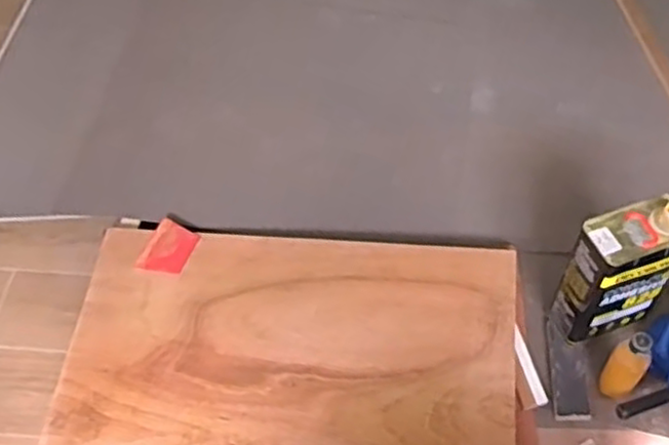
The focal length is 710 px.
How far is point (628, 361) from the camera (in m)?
1.066
